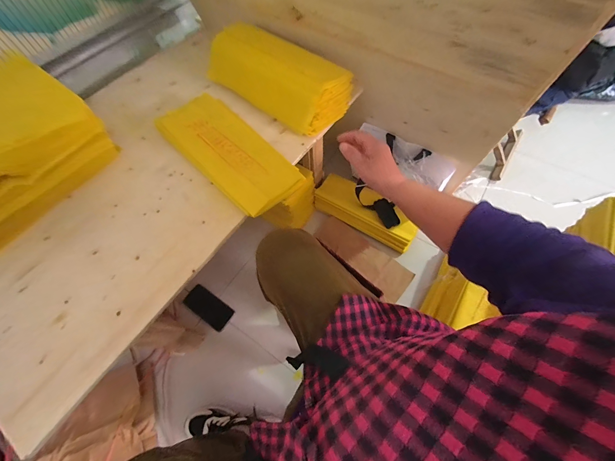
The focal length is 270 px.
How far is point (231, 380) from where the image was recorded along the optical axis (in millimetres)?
779

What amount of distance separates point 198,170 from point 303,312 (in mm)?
398

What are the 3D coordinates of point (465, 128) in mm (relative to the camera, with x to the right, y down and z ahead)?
(397, -256, 677)

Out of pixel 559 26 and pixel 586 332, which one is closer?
pixel 586 332

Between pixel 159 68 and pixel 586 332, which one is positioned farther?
pixel 159 68

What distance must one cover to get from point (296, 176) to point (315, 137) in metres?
0.171

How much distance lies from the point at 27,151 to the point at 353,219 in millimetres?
833

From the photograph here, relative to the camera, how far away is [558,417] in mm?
135

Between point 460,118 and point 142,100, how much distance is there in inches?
33.71

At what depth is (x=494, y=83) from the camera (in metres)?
0.520

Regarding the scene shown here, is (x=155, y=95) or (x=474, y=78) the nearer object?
(x=474, y=78)

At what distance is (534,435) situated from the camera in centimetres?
13.7

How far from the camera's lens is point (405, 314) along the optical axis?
0.428 meters

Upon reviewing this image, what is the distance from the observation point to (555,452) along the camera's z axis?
0.129 m

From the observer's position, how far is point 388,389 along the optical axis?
0.640 ft

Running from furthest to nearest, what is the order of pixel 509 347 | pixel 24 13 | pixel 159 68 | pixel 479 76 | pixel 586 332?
pixel 159 68
pixel 24 13
pixel 479 76
pixel 509 347
pixel 586 332

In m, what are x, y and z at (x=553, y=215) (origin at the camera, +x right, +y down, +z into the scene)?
(0.930, -0.058, 1.019)

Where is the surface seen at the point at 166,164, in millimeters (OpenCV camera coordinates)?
(-336, -157, 641)

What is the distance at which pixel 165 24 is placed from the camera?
0.966 metres

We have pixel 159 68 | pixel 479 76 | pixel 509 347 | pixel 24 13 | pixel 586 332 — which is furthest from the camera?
pixel 159 68

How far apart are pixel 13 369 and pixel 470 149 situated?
1.063 m

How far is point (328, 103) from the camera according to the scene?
62.9 cm

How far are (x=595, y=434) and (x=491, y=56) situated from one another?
570 mm
